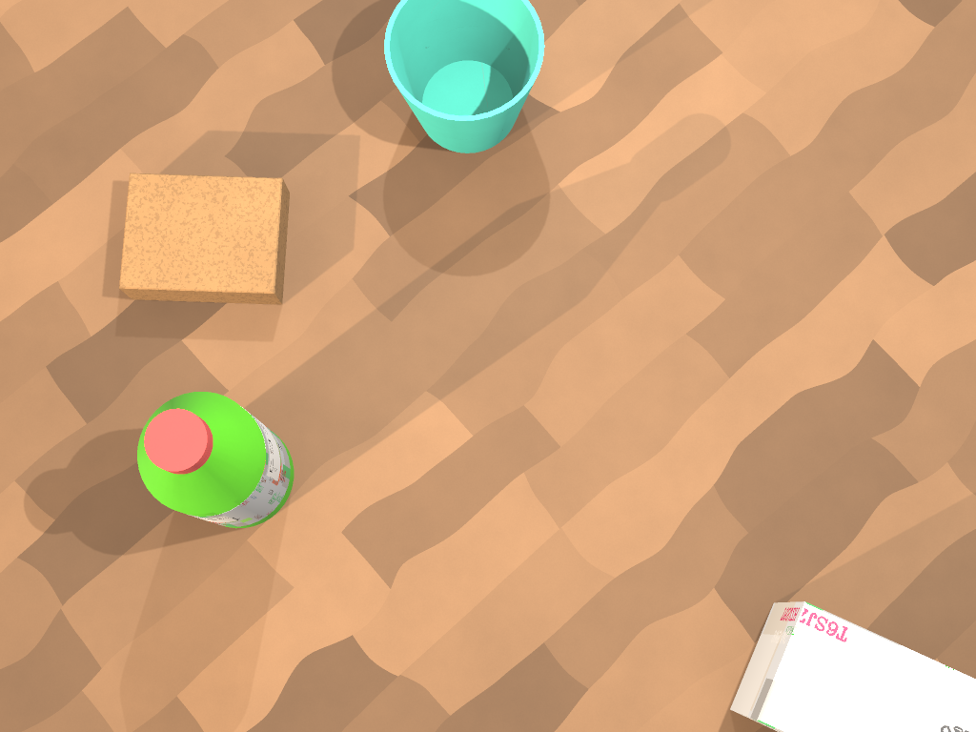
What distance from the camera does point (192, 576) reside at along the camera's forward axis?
0.77 metres

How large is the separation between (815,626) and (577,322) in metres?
0.23

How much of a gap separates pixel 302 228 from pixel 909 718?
44.4cm

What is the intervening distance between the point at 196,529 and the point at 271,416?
7.9cm

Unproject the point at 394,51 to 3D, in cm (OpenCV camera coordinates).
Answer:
(-5.3, -17.8, 74.5)

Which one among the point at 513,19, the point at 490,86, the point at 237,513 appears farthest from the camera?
the point at 490,86

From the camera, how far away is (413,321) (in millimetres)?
796

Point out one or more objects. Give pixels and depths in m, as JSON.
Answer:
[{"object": "cup", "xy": [464, 66], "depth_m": 0.822}, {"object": "box", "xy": [205, 238], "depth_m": 0.776}]

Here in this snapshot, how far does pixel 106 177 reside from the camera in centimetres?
81.4

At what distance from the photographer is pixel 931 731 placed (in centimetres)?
67.1

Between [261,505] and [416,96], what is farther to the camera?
[416,96]

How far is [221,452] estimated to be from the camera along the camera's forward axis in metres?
0.65

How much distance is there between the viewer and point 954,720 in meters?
0.67

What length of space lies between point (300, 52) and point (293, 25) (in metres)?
0.02

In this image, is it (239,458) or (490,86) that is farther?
(490,86)

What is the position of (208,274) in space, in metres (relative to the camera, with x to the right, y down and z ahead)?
(-0.164, -0.054, 0.772)

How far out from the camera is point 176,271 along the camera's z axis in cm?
77.2

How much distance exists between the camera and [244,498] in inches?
26.66
